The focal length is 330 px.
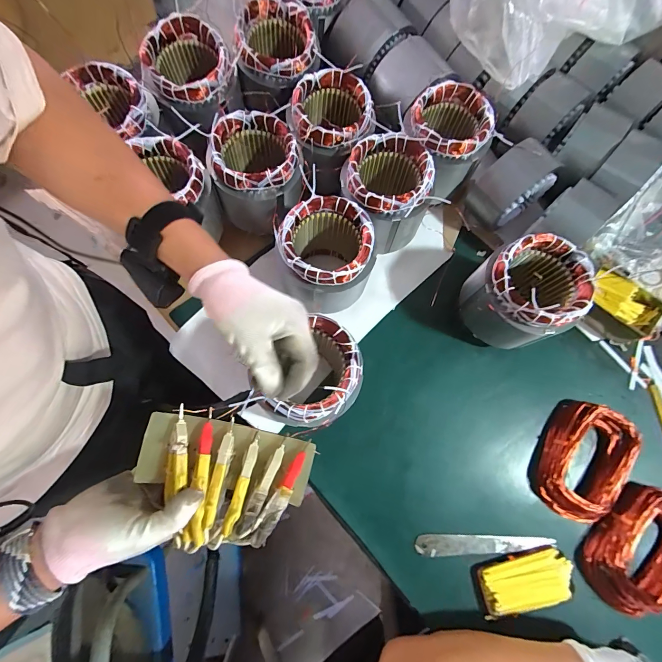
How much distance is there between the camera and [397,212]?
0.537 m

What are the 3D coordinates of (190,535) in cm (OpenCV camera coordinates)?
(-13.9, 20.3, 32.8)

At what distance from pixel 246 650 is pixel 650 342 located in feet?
4.796

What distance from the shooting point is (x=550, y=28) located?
51.8 cm

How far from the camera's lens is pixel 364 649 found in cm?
77.5

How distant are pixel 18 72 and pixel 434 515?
2.342 ft

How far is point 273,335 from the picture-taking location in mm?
308

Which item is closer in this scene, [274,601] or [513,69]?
[513,69]

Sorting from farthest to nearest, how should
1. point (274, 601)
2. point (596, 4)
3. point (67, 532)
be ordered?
point (274, 601), point (596, 4), point (67, 532)

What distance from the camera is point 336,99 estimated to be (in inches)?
24.09

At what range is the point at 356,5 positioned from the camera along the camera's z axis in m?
0.616

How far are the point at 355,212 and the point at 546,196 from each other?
43.2 cm

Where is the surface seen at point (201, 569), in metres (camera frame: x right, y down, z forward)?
(-0.418, 0.771, 1.072)

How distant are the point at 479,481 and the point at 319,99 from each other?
737mm

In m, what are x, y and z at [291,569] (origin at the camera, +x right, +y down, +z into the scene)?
(-0.143, 0.871, 1.211)

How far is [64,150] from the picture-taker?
28.7cm

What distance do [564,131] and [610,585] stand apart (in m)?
0.797

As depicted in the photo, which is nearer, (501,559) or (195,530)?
(195,530)

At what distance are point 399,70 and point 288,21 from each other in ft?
0.727

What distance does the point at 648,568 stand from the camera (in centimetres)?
53.5

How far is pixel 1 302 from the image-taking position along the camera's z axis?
0.263 m

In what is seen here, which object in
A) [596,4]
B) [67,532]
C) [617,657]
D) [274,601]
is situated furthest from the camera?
[274,601]

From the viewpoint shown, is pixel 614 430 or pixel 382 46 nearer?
pixel 614 430
